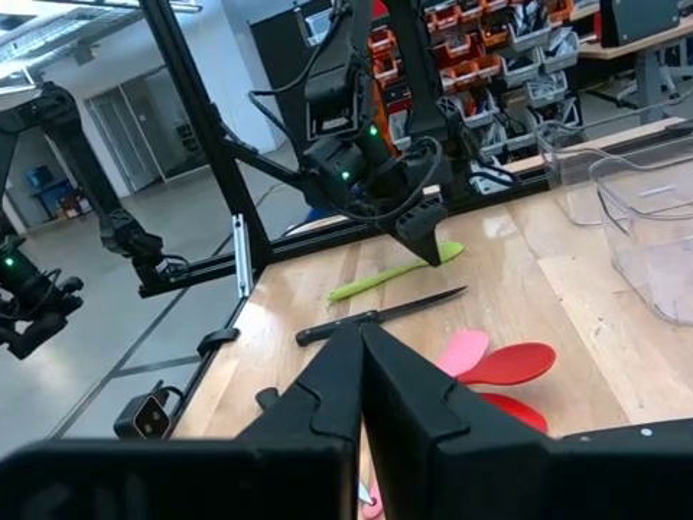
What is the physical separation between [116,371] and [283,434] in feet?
9.408

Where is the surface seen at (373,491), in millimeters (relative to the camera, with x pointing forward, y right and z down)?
(347, 19, 173)

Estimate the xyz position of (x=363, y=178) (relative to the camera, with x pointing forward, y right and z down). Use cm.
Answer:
(55.1, 1.8, -9.5)

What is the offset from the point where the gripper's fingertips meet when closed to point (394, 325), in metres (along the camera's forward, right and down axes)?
(0.435, 0.053, 0.057)

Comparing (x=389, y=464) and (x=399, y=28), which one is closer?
(x=389, y=464)

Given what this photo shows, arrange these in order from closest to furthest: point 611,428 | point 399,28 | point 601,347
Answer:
point 611,428 → point 601,347 → point 399,28

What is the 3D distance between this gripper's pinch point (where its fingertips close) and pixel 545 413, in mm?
315

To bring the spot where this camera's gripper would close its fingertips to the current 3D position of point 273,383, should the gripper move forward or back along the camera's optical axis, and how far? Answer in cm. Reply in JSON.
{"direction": "forward", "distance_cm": 40.6}

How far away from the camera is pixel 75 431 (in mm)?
2119

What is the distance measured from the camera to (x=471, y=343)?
1.483ft

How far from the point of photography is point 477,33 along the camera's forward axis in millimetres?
2135

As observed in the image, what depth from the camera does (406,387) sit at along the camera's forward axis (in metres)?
0.074

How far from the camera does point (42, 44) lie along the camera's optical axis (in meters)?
4.770

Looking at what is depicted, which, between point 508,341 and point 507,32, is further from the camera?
point 507,32

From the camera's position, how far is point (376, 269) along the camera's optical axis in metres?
0.693

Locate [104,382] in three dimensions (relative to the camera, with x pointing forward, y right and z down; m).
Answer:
(2.475, -1.340, 0.677)

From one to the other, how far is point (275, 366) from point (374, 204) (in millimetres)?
228

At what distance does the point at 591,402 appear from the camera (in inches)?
14.37

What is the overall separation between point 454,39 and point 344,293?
1.914 metres

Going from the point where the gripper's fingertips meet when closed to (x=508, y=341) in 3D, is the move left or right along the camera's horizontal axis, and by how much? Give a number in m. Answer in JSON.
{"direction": "right", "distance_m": 0.152}

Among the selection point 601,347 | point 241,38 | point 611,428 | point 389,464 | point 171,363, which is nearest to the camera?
point 389,464

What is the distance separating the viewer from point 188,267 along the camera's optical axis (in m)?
0.918

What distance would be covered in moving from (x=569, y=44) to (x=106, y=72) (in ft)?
15.819

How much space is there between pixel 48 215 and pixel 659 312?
580.6 cm

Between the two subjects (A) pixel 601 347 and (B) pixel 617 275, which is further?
(B) pixel 617 275

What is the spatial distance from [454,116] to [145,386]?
7.091ft

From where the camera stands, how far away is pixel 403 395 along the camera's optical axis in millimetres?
71
